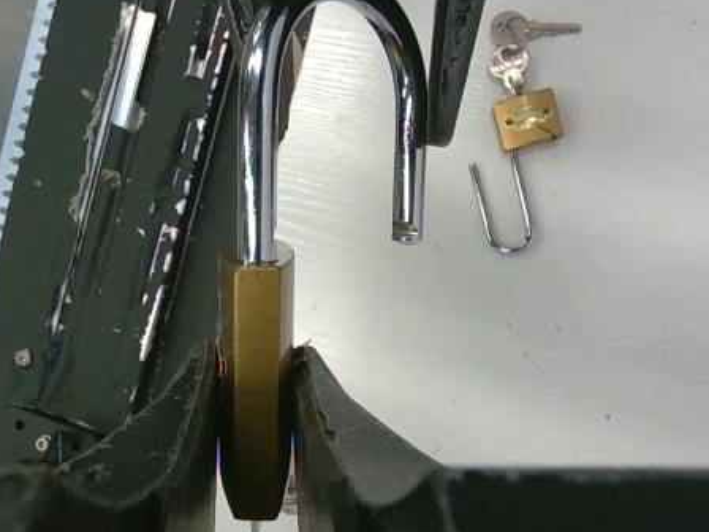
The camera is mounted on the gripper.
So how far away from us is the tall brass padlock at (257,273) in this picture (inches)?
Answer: ~4.6 in
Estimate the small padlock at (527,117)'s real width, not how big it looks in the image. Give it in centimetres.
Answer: ~2.9 cm
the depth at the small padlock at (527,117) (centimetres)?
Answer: ~31.5 cm
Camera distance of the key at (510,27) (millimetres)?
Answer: ~323 mm
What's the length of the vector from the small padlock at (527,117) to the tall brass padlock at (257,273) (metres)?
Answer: ~0.254 m
